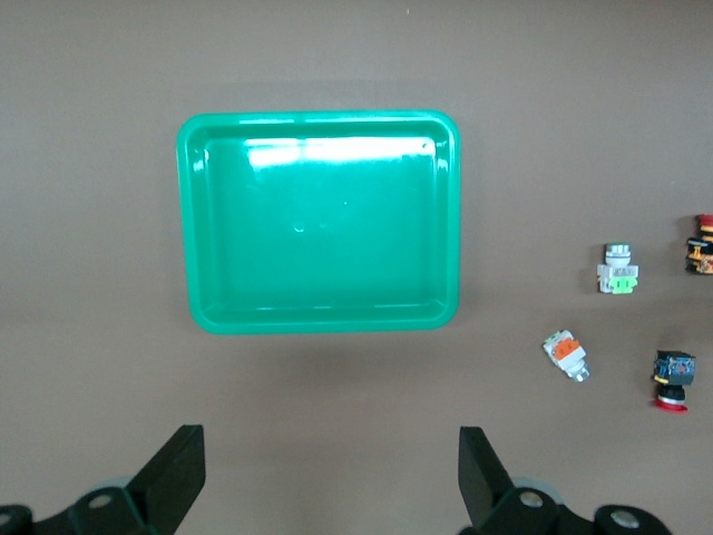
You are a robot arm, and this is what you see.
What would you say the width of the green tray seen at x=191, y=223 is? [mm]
~331 mm.
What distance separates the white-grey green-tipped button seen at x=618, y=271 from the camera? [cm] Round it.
~54 cm.
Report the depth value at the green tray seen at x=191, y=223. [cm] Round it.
~51 cm.
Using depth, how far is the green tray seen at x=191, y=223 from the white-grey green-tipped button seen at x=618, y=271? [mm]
~528 mm.
